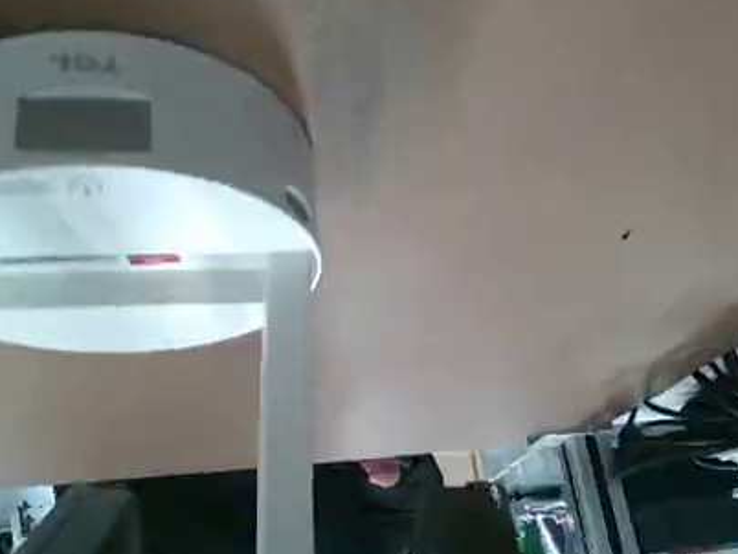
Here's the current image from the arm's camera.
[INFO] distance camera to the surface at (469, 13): 17 centimeters
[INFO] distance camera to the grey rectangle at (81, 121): 15 centimeters
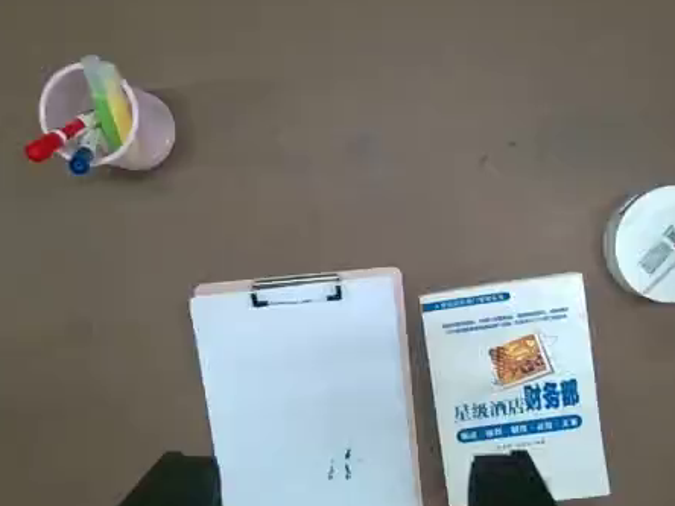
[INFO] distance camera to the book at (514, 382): 60 centimeters
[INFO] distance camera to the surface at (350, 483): 64 centimeters
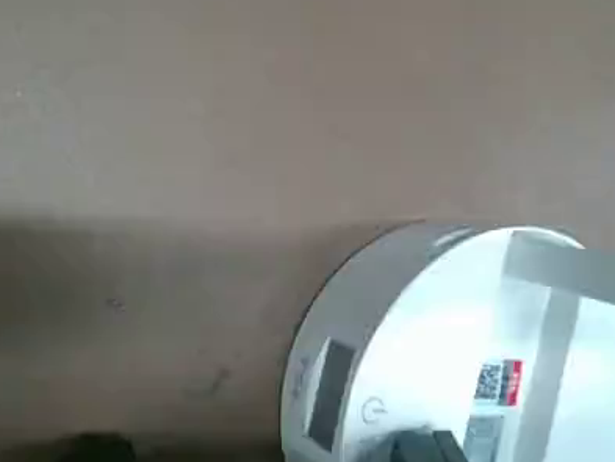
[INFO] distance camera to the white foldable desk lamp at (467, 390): 17 centimeters
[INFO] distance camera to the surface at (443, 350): 16 centimeters
